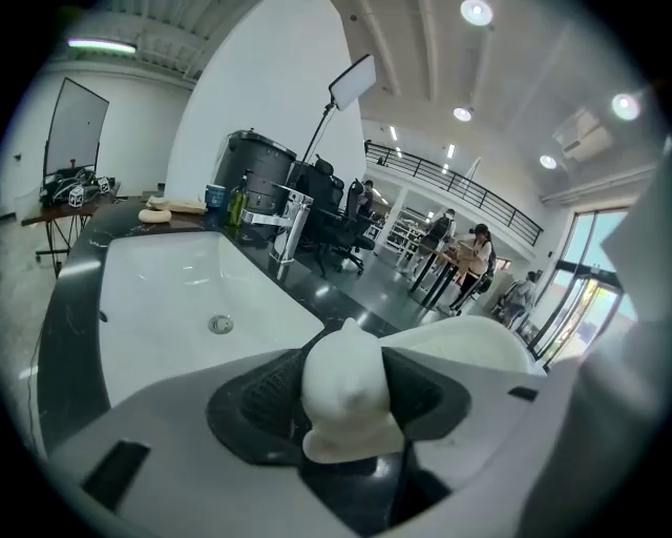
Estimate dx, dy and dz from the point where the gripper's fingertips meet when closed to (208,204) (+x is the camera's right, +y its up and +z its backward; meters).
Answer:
(-0.525, 0.318, -0.390)

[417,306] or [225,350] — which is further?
[417,306]

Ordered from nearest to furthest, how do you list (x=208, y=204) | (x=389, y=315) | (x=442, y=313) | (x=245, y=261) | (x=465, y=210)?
1. (x=245, y=261)
2. (x=208, y=204)
3. (x=389, y=315)
4. (x=442, y=313)
5. (x=465, y=210)

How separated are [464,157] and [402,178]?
105.21 inches

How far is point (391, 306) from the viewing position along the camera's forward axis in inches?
71.01

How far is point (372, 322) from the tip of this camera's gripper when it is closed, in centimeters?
23.6

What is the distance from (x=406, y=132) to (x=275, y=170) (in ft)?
21.99

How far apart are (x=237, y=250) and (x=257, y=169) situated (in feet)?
3.65

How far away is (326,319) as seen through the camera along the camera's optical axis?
0.936 ft

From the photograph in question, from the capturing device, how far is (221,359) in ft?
0.86

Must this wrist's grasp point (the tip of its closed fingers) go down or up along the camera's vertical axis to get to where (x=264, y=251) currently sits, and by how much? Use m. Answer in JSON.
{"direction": "up", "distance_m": 0.107}

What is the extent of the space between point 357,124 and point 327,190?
7.478 ft

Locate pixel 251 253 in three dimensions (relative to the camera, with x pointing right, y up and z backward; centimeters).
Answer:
(-22.7, 4.5, -38.2)

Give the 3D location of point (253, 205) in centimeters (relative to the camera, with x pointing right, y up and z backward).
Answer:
(-73.9, 57.1, -122.9)

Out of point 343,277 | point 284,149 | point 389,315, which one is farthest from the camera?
point 343,277

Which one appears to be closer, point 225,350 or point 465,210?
point 225,350

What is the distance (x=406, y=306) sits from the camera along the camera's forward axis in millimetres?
1974

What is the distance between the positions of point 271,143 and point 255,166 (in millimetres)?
227

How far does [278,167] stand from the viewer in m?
1.22

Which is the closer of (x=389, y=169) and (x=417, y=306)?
(x=417, y=306)

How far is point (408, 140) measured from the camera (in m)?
4.95

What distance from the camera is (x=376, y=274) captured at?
8.437 feet

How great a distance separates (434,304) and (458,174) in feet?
17.63

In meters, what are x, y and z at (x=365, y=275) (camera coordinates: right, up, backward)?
(0.404, -0.074, -2.302)

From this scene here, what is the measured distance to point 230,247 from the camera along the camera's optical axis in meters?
0.40

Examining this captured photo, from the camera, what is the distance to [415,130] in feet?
15.19

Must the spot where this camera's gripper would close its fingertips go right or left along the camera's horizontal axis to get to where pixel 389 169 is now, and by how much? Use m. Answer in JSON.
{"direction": "right", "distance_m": 1.824}
